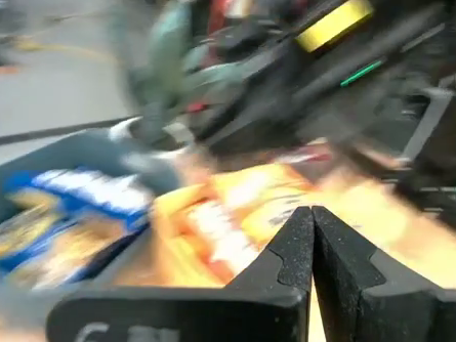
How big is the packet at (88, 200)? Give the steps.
True size ≈ 13.4 cm
Opposite edges: (7, 188), (147, 210)
Apparent size = √((147 − 7)² + (210 − 188)²) = 142 px
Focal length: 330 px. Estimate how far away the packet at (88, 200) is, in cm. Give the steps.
Distance = focal length × true size ÷ apparent size = 330 × 13.4 ÷ 142 = 31.1 cm
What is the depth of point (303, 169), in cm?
57.5
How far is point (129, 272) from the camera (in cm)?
35.7
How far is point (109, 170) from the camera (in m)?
0.41
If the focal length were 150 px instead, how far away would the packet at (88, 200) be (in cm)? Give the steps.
Distance = focal length × true size ÷ apparent size = 150 × 13.4 ÷ 142 = 14.2 cm
